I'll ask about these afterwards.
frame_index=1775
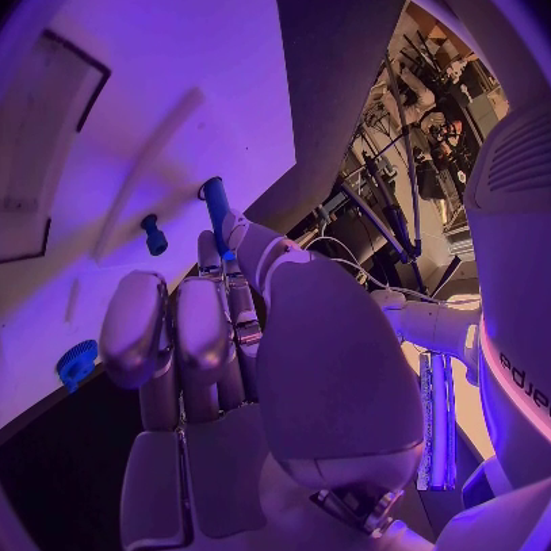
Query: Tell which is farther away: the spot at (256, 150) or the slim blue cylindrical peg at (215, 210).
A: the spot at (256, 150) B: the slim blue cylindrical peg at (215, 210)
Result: A
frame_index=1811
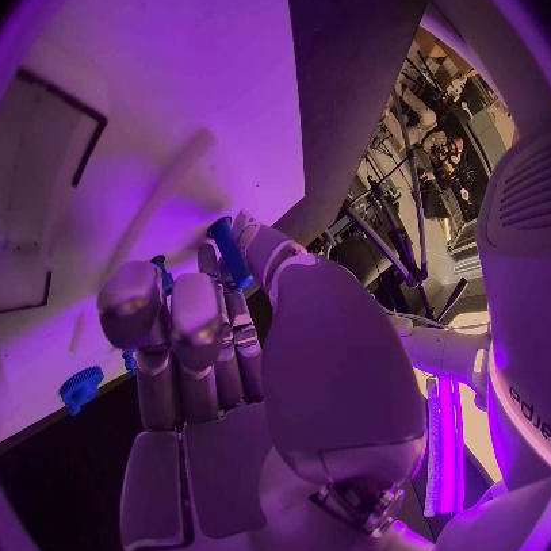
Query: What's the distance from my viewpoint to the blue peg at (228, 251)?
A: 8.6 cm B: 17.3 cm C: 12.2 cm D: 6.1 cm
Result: C
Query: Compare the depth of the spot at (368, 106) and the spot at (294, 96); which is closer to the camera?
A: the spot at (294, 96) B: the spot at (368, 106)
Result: A
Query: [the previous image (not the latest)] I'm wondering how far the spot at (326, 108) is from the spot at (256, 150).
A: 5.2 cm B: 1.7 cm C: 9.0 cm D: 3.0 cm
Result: C
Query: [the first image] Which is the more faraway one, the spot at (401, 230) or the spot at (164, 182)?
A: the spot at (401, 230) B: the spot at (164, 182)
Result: A
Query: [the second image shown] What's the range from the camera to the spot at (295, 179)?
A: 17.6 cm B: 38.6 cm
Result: A
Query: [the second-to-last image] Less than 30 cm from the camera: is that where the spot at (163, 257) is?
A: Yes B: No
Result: A
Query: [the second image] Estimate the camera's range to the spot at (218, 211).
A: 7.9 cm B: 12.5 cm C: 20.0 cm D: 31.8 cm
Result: B
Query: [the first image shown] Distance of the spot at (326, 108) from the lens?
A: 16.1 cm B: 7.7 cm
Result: A
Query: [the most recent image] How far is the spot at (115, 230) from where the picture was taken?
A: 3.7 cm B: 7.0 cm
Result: B
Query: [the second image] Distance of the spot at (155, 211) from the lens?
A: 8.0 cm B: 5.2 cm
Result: A
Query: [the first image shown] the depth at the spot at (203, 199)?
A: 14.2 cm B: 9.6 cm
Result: A
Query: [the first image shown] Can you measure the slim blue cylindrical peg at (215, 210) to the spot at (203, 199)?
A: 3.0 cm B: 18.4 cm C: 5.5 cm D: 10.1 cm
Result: A
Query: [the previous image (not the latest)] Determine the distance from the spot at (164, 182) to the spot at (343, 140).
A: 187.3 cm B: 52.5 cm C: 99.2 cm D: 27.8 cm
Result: D
